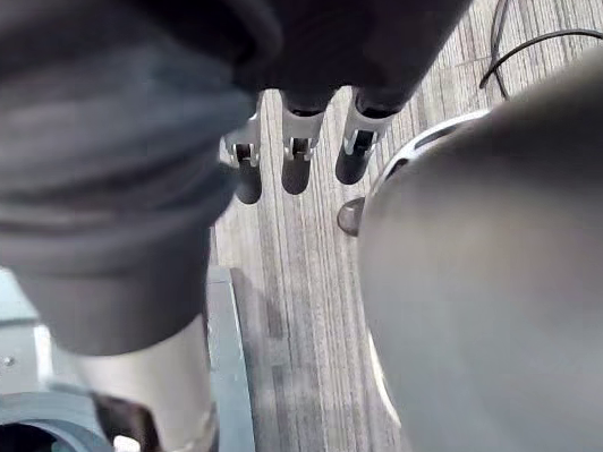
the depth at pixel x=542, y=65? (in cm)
about 54.8 cm
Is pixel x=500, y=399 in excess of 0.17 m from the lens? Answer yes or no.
no
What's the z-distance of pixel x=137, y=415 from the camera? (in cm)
about 6.4 cm
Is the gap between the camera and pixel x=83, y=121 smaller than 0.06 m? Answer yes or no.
yes
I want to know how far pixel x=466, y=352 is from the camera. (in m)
about 0.090 m
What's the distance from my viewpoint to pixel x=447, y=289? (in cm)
about 9.5 cm
